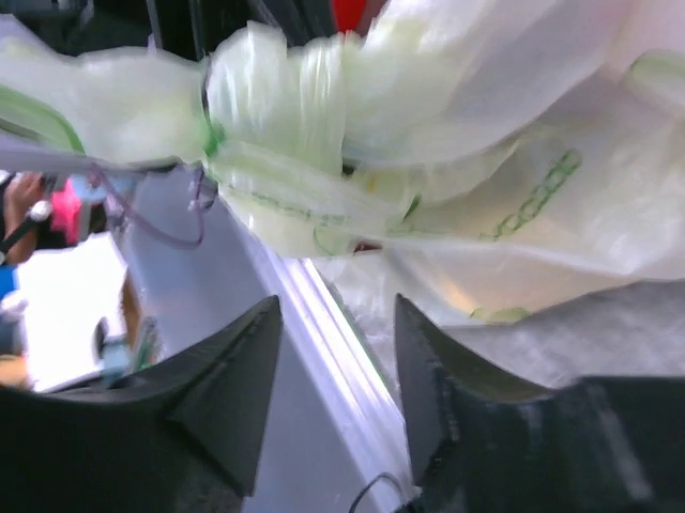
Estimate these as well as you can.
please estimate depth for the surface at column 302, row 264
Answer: About 470 mm
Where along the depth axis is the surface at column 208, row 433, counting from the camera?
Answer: About 77 mm
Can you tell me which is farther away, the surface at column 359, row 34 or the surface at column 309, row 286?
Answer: The surface at column 309, row 286
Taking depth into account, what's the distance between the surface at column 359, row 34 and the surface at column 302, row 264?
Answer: About 237 mm
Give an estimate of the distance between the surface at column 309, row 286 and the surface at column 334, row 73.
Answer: About 336 mm
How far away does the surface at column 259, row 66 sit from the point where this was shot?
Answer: About 140 mm
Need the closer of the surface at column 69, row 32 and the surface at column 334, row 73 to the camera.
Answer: The surface at column 334, row 73
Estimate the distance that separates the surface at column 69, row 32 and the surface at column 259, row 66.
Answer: About 187 mm
